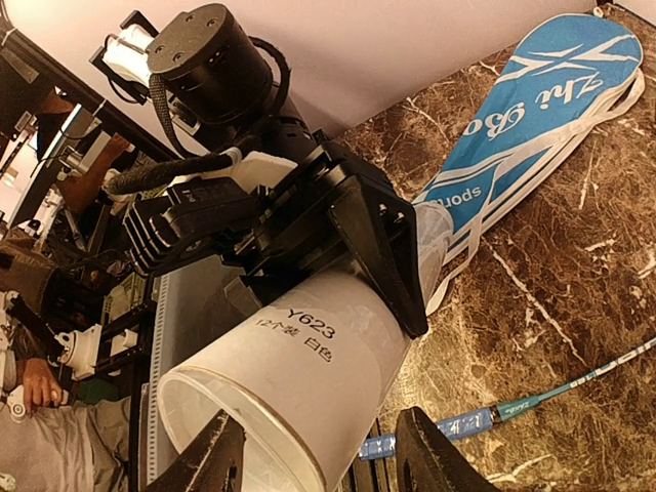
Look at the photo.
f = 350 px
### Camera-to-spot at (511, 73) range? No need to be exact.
about 466 mm

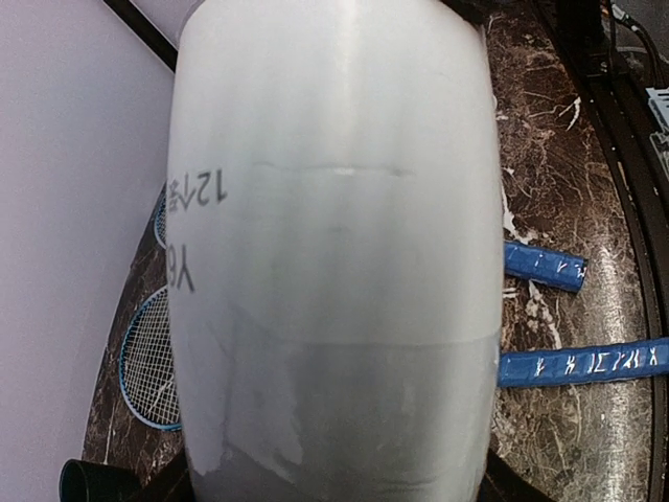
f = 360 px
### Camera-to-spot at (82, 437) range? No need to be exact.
about 467 mm

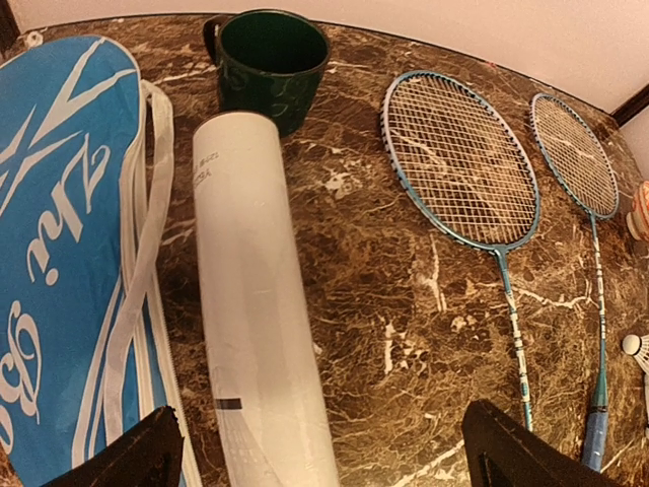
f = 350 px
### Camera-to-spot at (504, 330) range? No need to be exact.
about 285 mm

